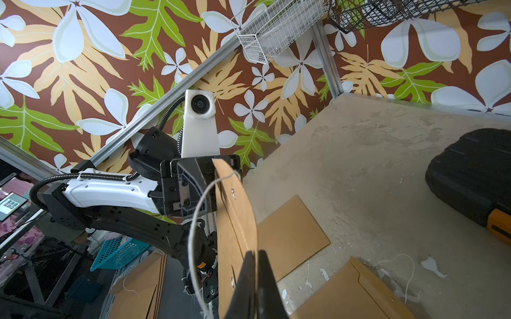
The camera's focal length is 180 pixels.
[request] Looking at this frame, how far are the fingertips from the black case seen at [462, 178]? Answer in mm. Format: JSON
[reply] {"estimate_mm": 406}
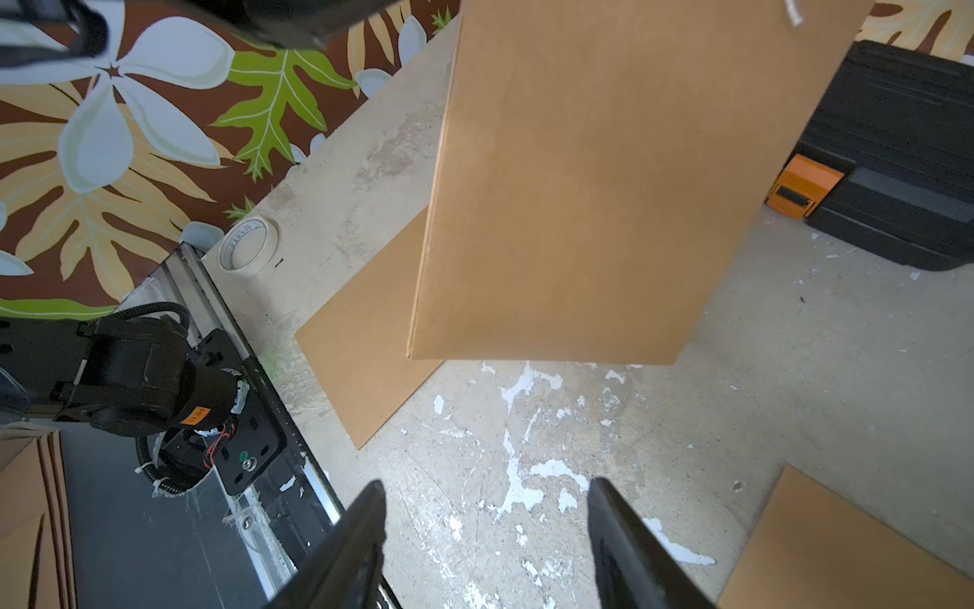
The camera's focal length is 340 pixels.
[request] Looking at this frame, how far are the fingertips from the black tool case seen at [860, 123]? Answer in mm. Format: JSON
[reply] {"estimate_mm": 408}
